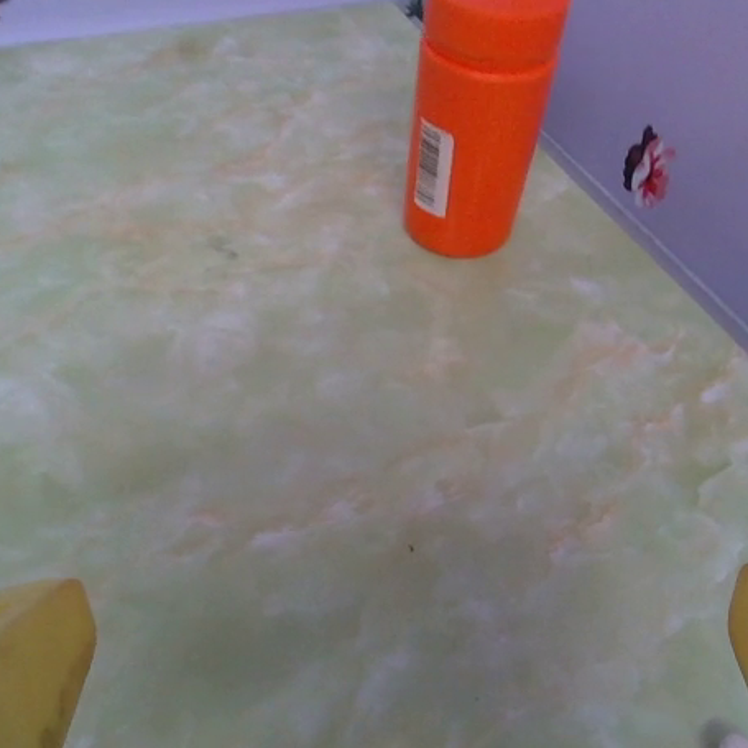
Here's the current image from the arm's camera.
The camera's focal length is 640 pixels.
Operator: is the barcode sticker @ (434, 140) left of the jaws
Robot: No
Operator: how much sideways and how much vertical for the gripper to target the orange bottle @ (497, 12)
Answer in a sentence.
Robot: Move 3.1cm to the right and 8.7cm up to align with the orange bottle @ (497, 12).
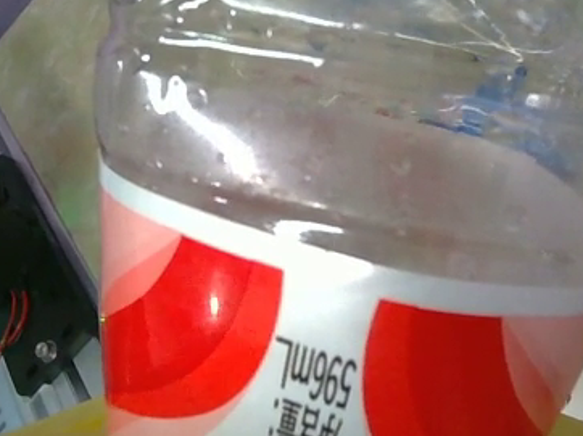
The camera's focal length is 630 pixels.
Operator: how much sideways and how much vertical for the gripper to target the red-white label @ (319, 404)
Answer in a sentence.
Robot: Move 0.1cm to the right and 3.3cm up to align with the red-white label @ (319, 404).
